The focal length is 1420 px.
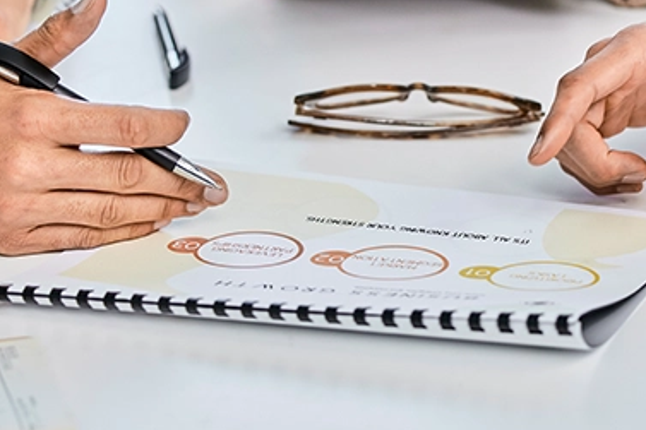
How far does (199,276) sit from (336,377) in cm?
14

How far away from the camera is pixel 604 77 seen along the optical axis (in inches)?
39.0

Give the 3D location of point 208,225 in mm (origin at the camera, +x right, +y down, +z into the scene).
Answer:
(-75, 7, 938)

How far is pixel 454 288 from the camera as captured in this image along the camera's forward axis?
0.81m

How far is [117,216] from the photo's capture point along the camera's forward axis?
921mm

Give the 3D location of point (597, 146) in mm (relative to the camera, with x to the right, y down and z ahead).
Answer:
(187, -47, 961)

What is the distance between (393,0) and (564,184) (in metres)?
0.48

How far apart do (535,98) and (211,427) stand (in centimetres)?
54

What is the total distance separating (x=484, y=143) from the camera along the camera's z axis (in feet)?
3.57

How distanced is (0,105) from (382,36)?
1.56ft

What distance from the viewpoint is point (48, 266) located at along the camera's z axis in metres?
0.90

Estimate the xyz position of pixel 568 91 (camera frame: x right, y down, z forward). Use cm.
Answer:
(17, -9, 97)

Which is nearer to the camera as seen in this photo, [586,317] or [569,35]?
[586,317]

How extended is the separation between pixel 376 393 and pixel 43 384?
18cm

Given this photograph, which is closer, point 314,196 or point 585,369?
point 585,369

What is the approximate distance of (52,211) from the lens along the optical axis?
0.91 m

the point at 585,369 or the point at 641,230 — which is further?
the point at 641,230

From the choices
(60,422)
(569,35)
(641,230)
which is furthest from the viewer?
(569,35)

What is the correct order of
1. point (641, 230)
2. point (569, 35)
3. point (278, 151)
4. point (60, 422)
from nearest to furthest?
1. point (60, 422)
2. point (641, 230)
3. point (278, 151)
4. point (569, 35)

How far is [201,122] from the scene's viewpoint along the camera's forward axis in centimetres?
114

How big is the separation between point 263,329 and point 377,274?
78mm

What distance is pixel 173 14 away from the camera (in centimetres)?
141

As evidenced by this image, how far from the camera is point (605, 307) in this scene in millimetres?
771
